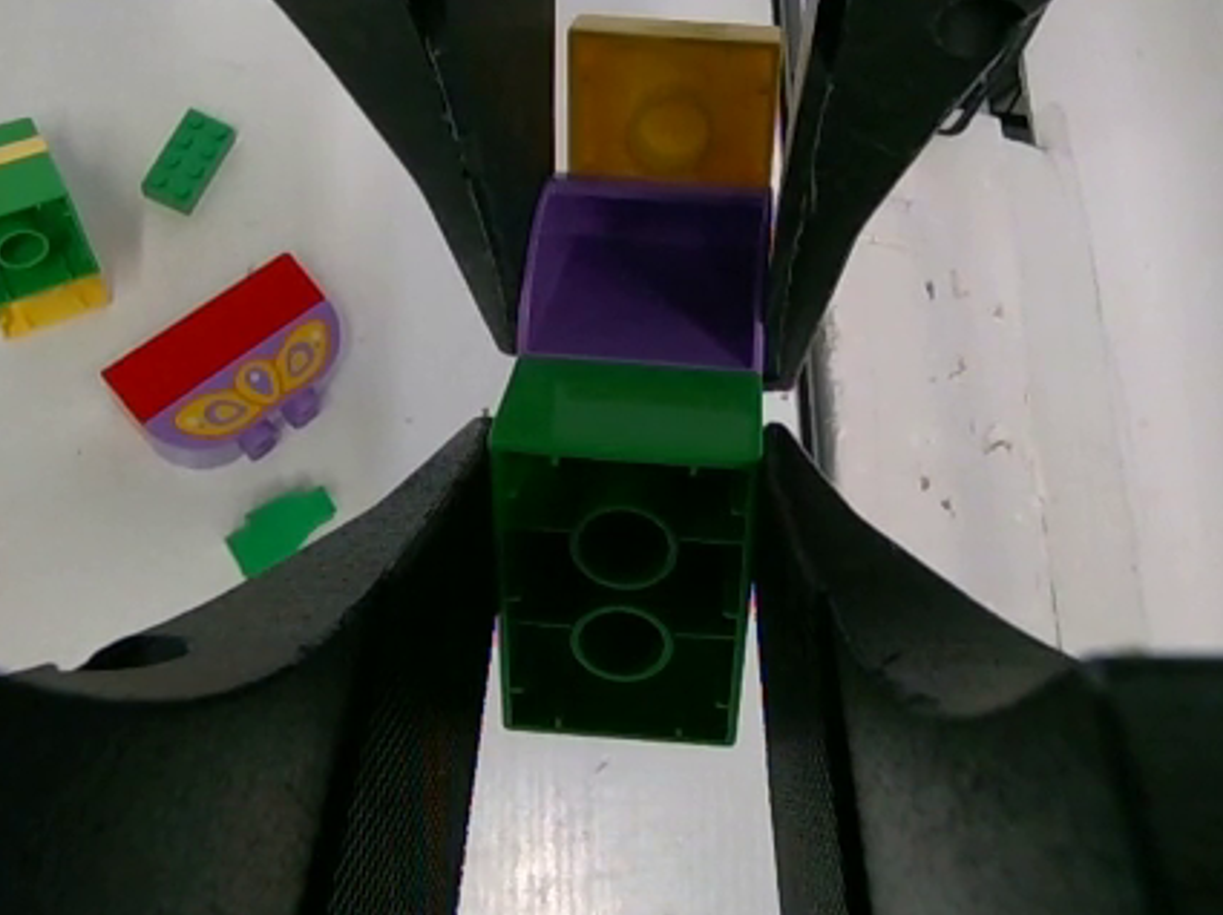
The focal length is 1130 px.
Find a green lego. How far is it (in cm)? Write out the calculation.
Position in the image: (188, 165)
Endpoints: (164, 204), (212, 119)
Size in the image = √((212 − 164)² + (204 − 119)²) = 98 px
Physical size ≈ 3.3 cm
Distance from the camera = focal length × physical size / size in the image = 1130 × 3.3 / 98 = 38.1 cm
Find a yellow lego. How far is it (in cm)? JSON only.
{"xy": [671, 102], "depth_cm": 16.9}
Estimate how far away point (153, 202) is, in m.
0.366
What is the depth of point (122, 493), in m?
0.336
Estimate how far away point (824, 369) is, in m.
0.426
